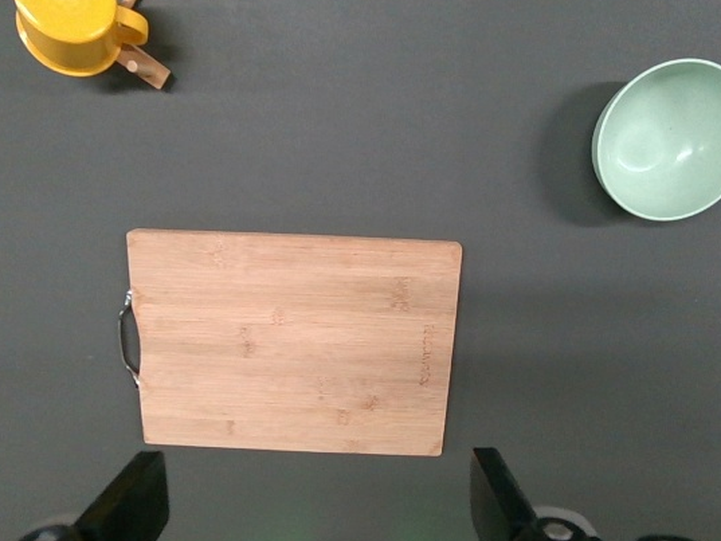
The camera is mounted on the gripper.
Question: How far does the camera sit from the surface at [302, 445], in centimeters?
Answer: 56.4cm

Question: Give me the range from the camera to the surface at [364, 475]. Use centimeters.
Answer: 58.7cm

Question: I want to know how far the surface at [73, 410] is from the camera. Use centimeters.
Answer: 56.6cm

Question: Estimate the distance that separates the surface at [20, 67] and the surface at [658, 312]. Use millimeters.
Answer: 674mm

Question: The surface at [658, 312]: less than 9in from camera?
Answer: no

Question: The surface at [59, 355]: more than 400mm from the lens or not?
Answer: yes

